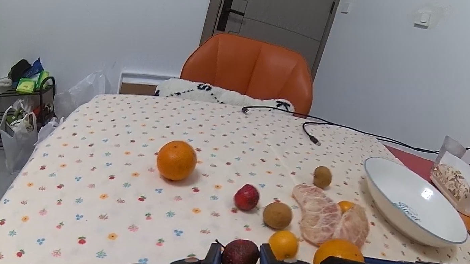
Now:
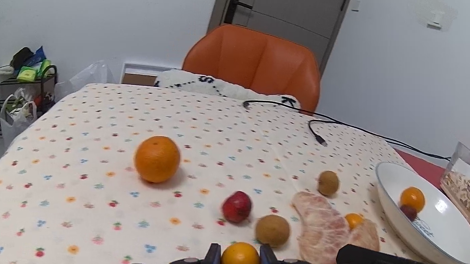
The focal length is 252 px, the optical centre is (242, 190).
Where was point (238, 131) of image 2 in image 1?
[241, 135]
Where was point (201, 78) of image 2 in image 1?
[199, 86]
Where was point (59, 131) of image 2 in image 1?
[80, 138]
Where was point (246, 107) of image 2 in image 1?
[245, 113]
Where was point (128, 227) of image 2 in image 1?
[157, 216]
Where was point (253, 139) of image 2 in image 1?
[254, 141]
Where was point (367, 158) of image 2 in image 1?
[358, 155]
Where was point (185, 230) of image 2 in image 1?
[205, 217]
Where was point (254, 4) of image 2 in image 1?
[246, 11]
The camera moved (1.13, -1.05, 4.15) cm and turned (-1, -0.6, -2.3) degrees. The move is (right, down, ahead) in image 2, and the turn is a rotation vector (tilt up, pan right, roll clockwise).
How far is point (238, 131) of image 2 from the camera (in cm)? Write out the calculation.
In image 1: (241, 135)
Lens distortion: small
With the camera's turn undone = (241, 135) rotated by (1, 0.6, 2.3) degrees = (246, 130)
Disparity in x = 246 - 238 = 8 px, too small to triangulate
Depth ≈ 35.5 cm
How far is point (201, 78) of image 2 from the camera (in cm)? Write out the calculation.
In image 1: (199, 86)
Lens distortion: too large to triangulate
Depth ≈ 73.0 cm
